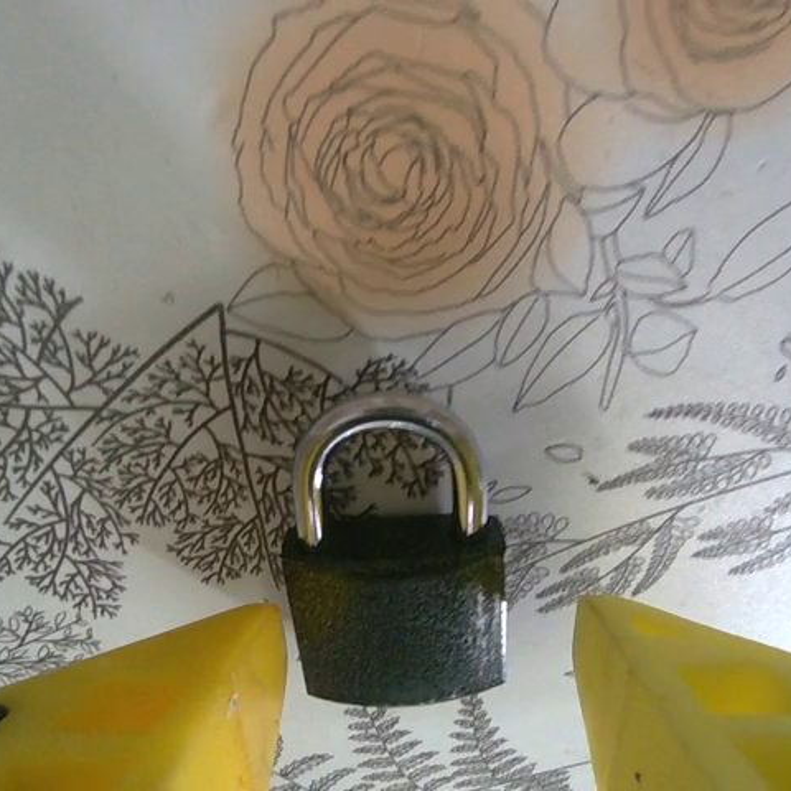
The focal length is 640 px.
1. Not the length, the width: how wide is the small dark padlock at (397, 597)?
Approx. 32 mm.
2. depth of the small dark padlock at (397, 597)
Approx. 88 mm.
